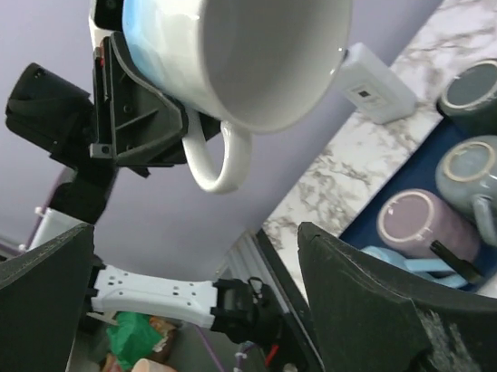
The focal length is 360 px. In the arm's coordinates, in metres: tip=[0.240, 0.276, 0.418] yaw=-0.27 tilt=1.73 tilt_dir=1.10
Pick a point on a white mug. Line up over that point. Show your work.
White mug: at (244, 42)
Going straight down, the gripper lands: right of the image
Offset right in the image: about 0.057 m, ignoring height (the point only appears left of the landing spot because of the viewpoint)
Offset up in the image: about 0.099 m
Image right, in the arm's axes = (cos(yaw), sin(yaw)) = (cos(-0.27), sin(-0.27)) = (0.964, -0.267)
Image up, in the arm's axes = (-sin(yaw), cos(yaw)) = (0.267, 0.964)
Move = offset right * image right + offset up * image up = 0.057 * (0.964, -0.267) + 0.099 * (0.267, 0.964) = (0.081, 0.080) m
Goal = tip + move = (0.240, 0.276) + (0.081, 0.080) = (0.321, 0.356) m
Distance to move = sqrt(0.081^2 + 0.080^2) = 0.114 m
Lined up already (within 0.02 m)? 0.114 >= 0.02, so no
